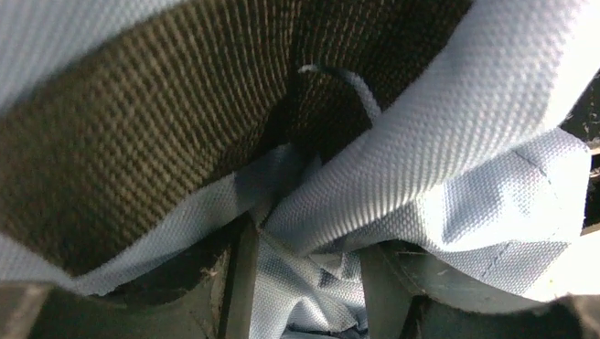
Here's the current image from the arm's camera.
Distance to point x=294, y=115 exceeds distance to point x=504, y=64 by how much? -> 4 cm
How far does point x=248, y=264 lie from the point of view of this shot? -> 11 cm
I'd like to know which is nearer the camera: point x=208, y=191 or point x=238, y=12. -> point x=238, y=12
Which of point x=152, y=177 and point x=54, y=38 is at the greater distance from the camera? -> point x=152, y=177
